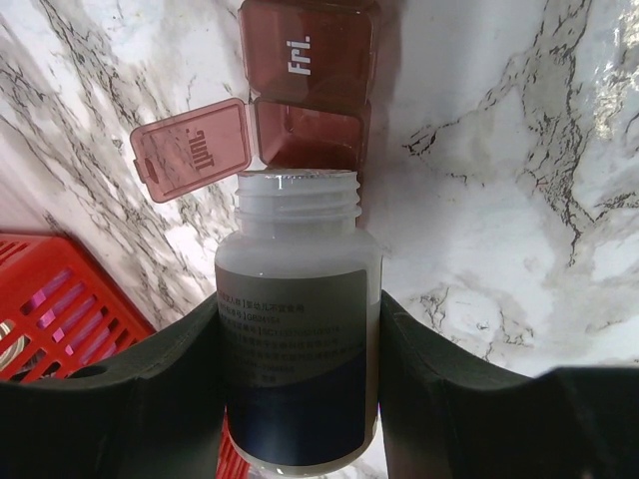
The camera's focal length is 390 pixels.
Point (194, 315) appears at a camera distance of 4 inches.
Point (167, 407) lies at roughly 3 inches from the camera.
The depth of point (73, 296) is 11 inches.
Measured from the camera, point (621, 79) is 4 inches away.
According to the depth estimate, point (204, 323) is 4 inches from the camera.
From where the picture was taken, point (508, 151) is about 5 inches away.
